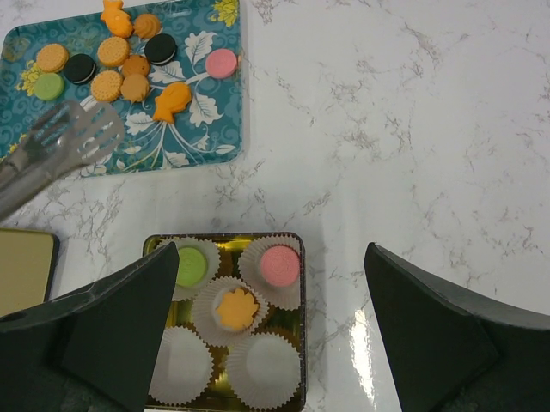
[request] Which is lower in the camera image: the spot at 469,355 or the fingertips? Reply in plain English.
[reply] In the camera image, the spot at 469,355 appears lower than the fingertips.
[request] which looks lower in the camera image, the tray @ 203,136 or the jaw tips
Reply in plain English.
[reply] In the camera image, the jaw tips appear lower than the tray @ 203,136.
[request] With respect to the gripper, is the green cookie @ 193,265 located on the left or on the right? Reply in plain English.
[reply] To center on the green cookie @ 193,265, the arm must translate left.
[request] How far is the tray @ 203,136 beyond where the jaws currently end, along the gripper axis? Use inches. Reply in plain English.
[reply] The along-axis distance from the fingertips to the tray @ 203,136 works out to 10.7 inches.
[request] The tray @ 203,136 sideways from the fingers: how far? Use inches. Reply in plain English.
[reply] To be in line with the tray @ 203,136, the fingertips should slide 3.4 inches to the left.
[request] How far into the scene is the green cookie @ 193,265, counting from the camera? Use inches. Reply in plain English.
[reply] The camera sees the green cookie @ 193,265 at a depth of 15.1 inches.
